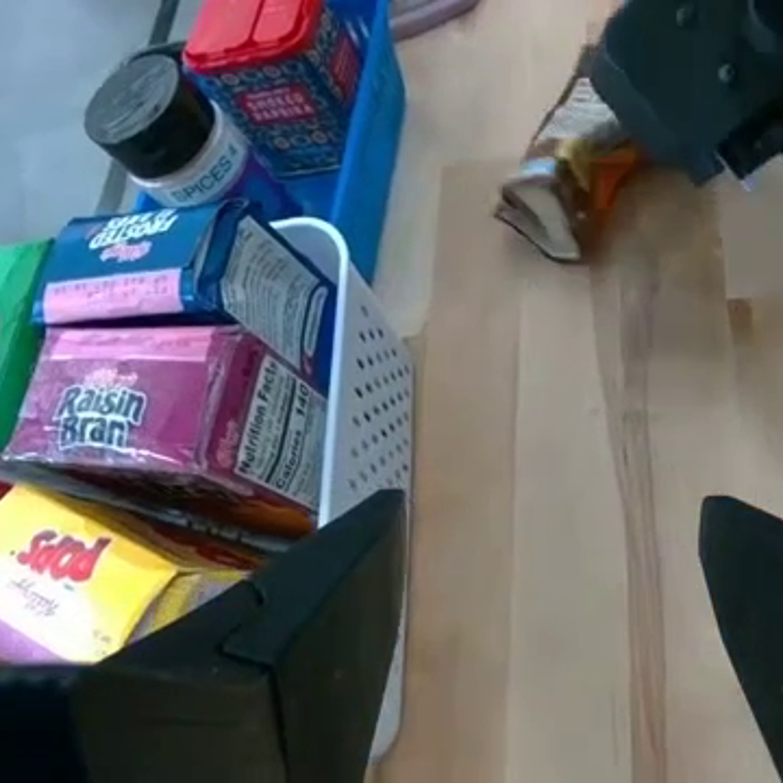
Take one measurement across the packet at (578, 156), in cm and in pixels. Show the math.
Physical size ≈ 4.5 cm
Endpoints: (538, 133), (623, 182)
Size in the image = √((623 − 538)² + (182 − 133)²) = 98 px
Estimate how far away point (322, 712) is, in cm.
7.1
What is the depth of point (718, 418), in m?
0.269
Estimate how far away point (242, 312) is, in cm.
20.9
